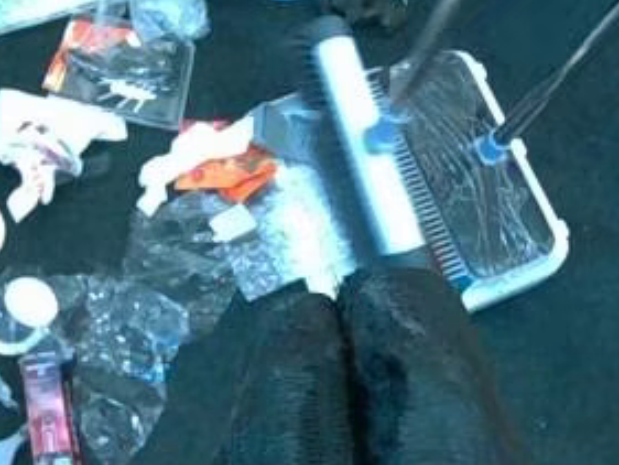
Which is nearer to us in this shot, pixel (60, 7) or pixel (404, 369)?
Pixel (404, 369).

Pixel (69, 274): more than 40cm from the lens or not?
Yes.

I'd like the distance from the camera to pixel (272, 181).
79.1cm.

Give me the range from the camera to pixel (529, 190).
77.4cm.

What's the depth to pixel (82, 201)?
76.6cm.

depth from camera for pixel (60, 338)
71.9cm.

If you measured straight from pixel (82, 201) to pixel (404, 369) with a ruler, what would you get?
72.3cm.

